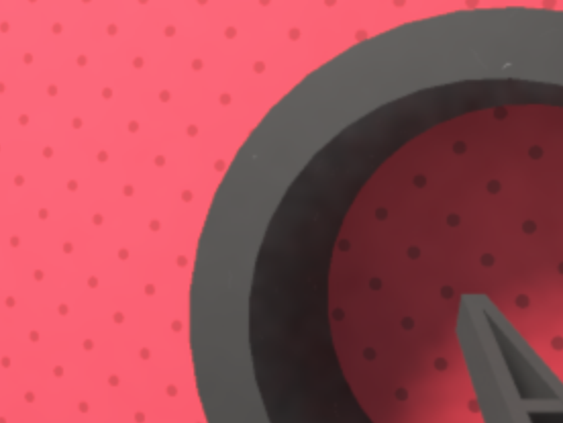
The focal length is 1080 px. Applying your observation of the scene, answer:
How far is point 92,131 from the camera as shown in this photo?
241 mm

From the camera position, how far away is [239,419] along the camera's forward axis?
0.180m

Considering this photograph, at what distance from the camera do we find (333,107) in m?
0.174

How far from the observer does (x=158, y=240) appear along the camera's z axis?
0.236 meters

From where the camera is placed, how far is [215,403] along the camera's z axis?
0.594 feet
